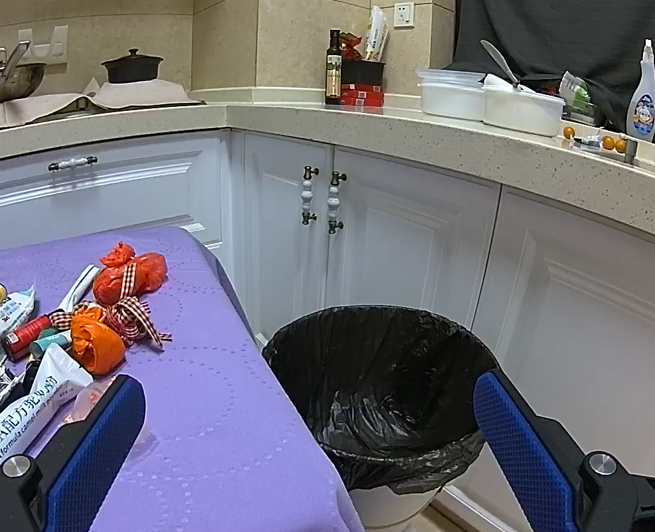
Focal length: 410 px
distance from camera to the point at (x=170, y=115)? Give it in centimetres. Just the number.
87.5
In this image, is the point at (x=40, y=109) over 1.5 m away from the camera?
no
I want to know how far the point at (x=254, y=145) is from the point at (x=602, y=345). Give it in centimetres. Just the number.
82.8
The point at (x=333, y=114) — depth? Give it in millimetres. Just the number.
675
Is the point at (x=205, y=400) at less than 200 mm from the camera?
no
